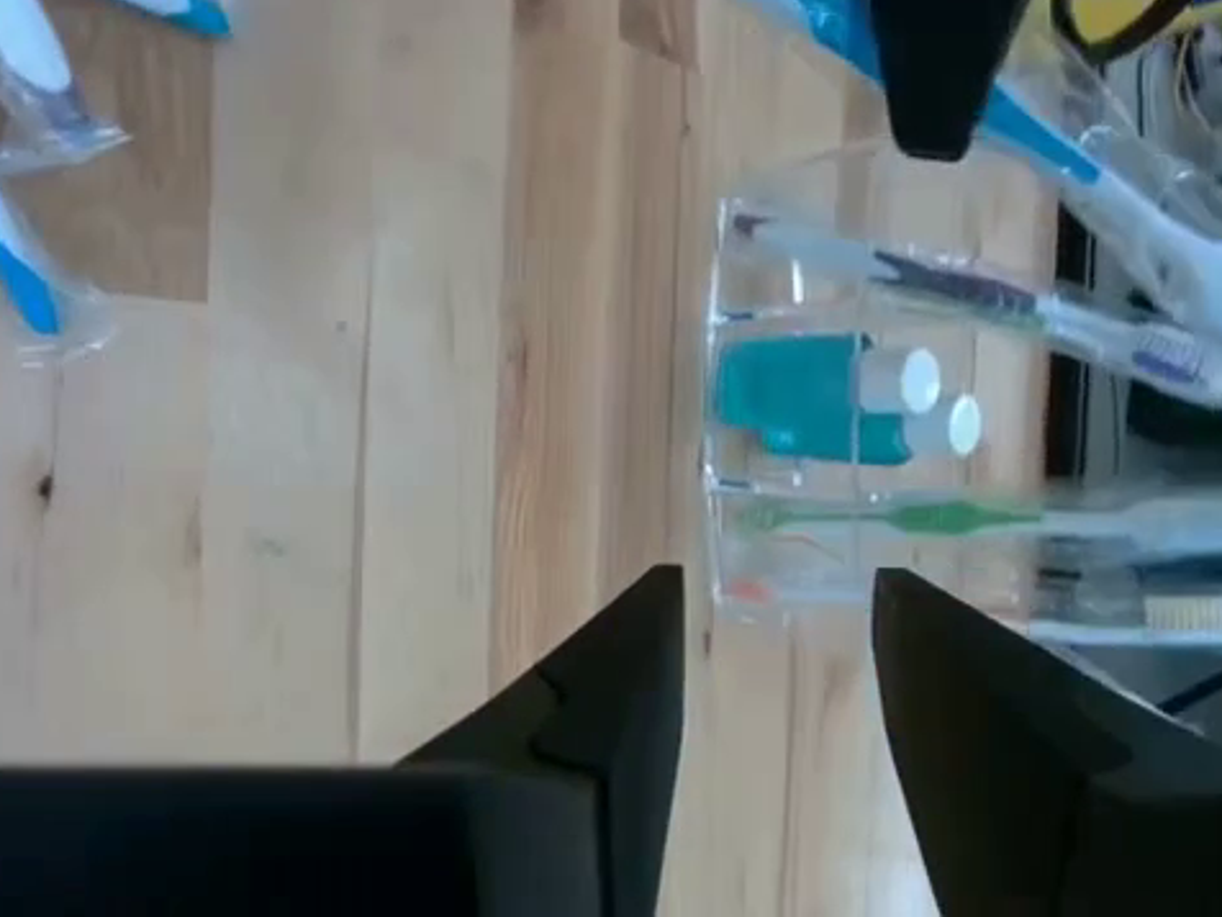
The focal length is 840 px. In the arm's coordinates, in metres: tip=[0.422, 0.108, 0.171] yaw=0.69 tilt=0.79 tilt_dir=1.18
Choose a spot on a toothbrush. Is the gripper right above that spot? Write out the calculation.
Toothbrush: at (14, 258)
Spot straight below the gripper: (324, 510)
Offset right in the image: about -0.071 m
Offset up in the image: about 0.061 m
Image right, in the arm's axes = (cos(yaw), sin(yaw)) = (cos(0.69), sin(0.69)) = (0.771, 0.637)
Image up, in the arm's axes = (-sin(yaw), cos(yaw)) = (-0.637, 0.771)
Move = offset right * image right + offset up * image up = -0.071 * (0.771, 0.637) + 0.061 * (-0.637, 0.771) = (-0.094, 0.002) m
Target = tip + move = (0.422, 0.108) + (-0.094, 0.002) = (0.328, 0.110) m
Length of the move = sqrt((-0.094)^2 + 0.002^2) = 0.094 m
Lined up (within 0.02 m)? 0.094 >= 0.02, so no
